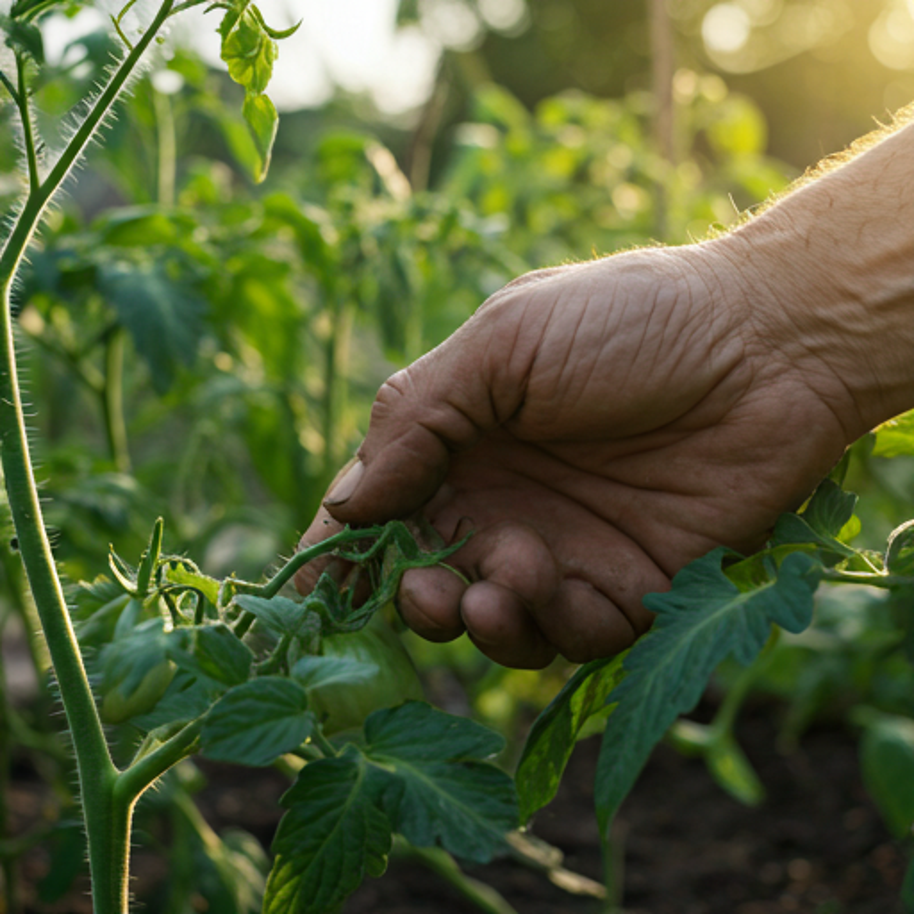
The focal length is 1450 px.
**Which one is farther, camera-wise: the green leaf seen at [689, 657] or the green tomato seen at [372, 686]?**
Farther: the green tomato

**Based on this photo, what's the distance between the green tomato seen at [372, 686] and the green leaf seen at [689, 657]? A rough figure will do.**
Best guess: 10 centimeters.

